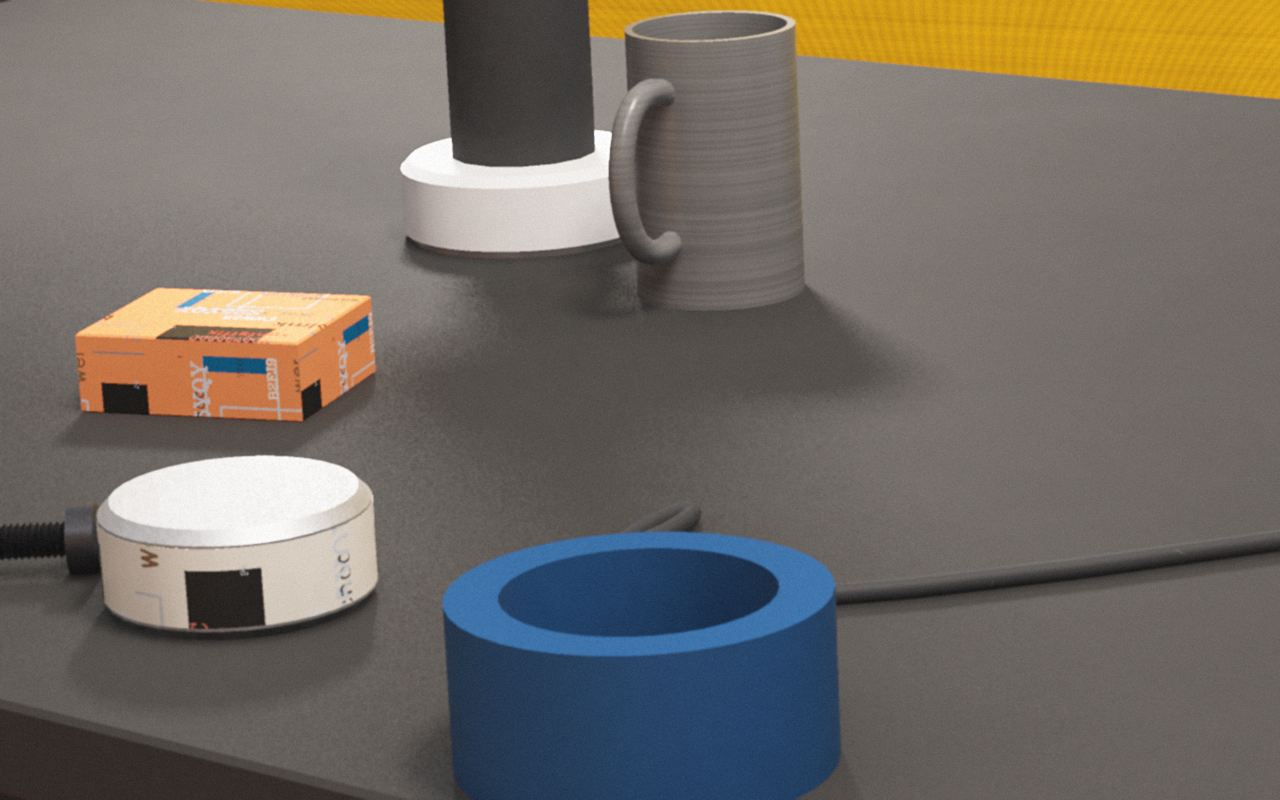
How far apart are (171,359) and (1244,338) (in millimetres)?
398

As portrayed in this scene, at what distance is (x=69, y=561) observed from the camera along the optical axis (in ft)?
4.11

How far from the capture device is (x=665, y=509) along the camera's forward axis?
1.28m

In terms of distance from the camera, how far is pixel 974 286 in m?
1.57

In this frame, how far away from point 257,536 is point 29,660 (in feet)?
0.26

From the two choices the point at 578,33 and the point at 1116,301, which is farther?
the point at 578,33

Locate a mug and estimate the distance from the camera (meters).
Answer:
(710, 160), 1.540 meters

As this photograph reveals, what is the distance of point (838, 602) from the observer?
119.6 cm

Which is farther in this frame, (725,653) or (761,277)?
(761,277)

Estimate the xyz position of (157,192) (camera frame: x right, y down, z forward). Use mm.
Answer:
(-221, -95, 1818)

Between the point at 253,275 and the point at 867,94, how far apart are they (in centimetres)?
42.7

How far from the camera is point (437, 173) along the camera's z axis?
1663mm

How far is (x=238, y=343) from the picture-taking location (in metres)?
1.43

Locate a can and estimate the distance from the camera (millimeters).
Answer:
(237,548), 1182 millimeters

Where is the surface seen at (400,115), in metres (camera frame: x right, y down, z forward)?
(-0.119, -0.141, 1.966)

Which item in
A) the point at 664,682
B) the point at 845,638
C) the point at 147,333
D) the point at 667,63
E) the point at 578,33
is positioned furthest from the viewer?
the point at 578,33

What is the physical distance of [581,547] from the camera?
1.11 metres

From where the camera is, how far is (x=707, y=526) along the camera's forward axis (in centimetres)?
128.2

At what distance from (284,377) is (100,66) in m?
0.75
